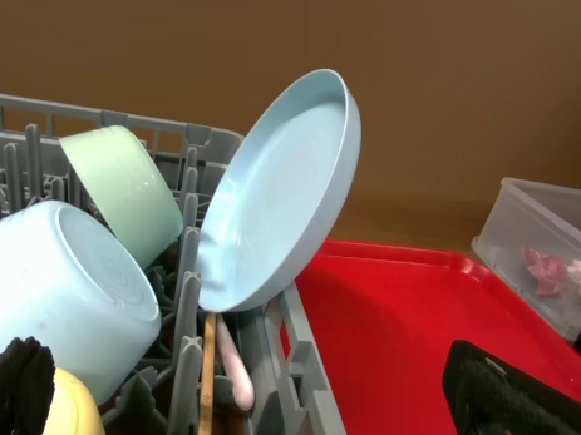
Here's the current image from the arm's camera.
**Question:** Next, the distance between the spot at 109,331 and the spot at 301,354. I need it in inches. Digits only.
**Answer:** 3.8

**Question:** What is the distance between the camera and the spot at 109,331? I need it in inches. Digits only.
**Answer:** 7.3

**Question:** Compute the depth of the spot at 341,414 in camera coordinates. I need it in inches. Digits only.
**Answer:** 11.7

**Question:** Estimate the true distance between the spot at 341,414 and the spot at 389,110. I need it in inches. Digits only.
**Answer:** 18.8

